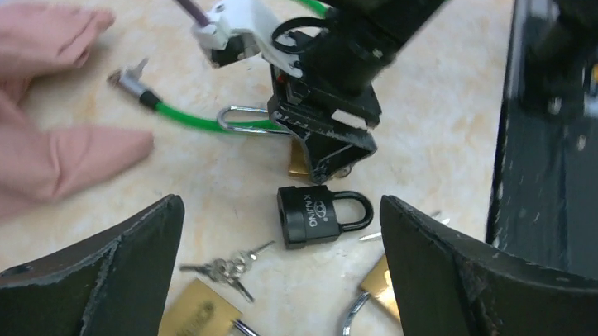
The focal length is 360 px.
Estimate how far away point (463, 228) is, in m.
0.335
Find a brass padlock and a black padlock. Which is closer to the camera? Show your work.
Brass padlock: at (200, 318), depth ≈ 28.1 cm
Black padlock: at (312, 227), depth ≈ 31.1 cm
Depths: 28.1 < 31.1
Closer to the camera: brass padlock
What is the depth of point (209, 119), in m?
0.411
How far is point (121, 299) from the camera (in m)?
0.093
